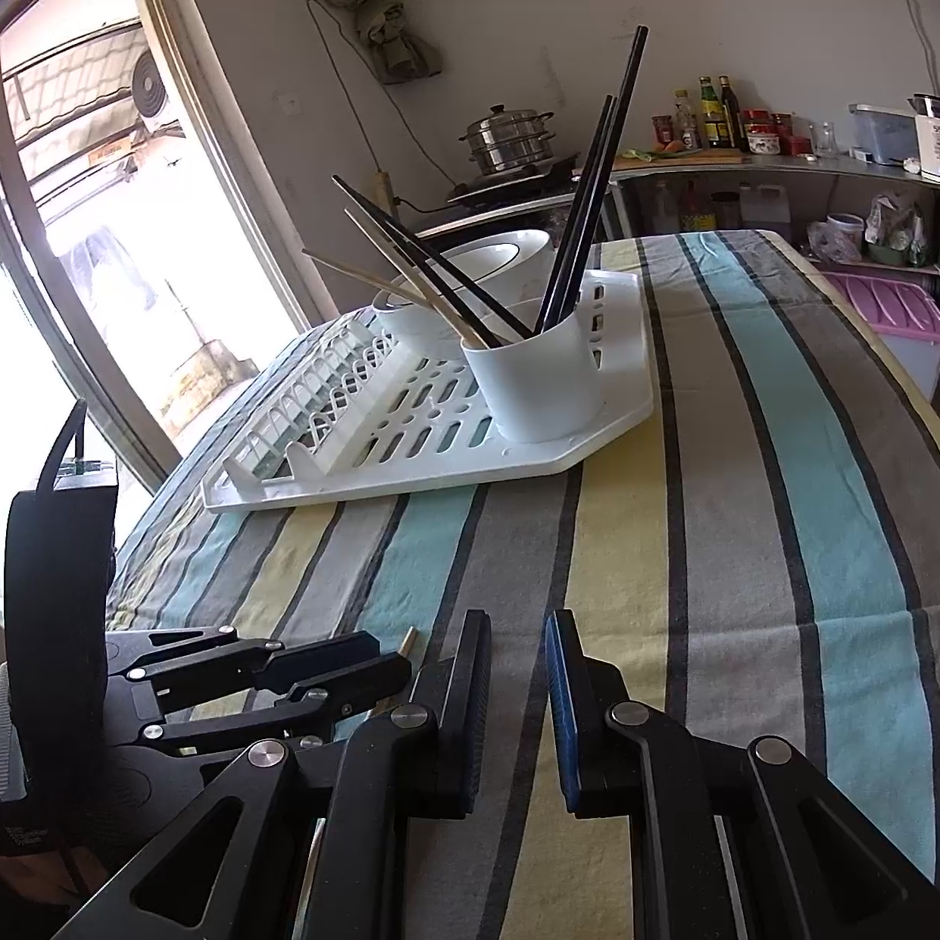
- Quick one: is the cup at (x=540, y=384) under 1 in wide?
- No.
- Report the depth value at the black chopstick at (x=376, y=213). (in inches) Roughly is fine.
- 9 in.
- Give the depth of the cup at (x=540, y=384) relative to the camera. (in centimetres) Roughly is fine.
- 23 cm.
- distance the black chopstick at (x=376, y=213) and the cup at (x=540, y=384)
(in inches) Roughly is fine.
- 6 in.
